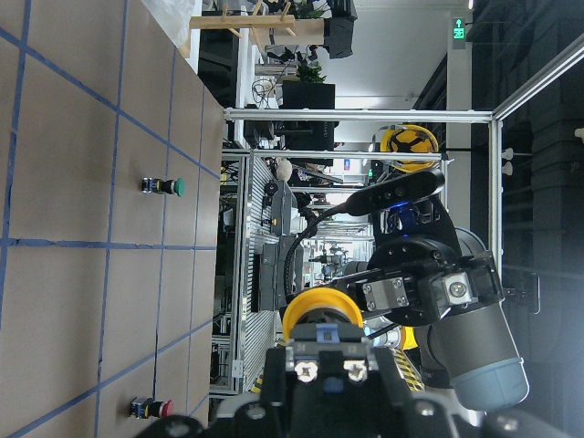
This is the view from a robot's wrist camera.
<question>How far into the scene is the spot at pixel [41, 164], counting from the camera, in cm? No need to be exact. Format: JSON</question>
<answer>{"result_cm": 56}</answer>
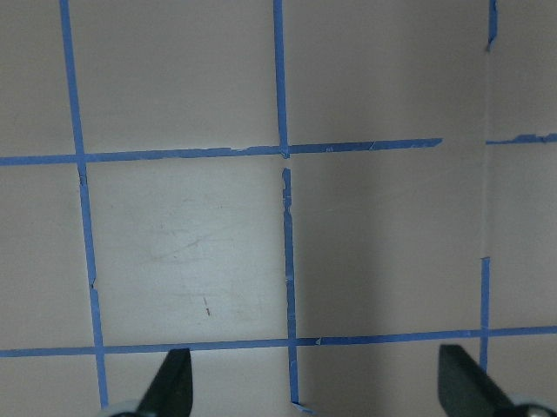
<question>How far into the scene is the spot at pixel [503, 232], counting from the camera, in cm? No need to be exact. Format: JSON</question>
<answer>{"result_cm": 49}</answer>
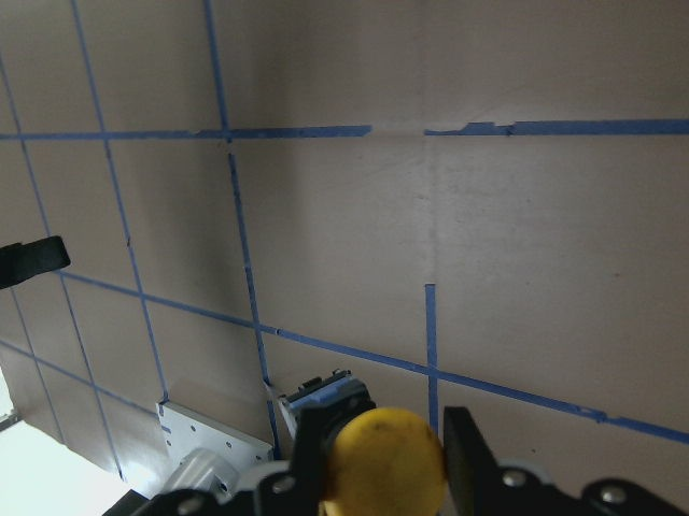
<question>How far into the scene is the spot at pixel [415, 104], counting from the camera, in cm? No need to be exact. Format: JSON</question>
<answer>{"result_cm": 42}</answer>
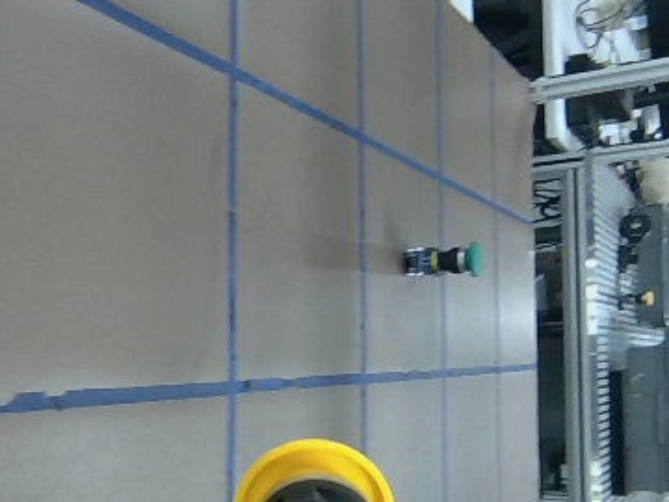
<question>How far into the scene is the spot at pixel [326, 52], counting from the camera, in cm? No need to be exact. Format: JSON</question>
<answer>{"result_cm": 89}</answer>
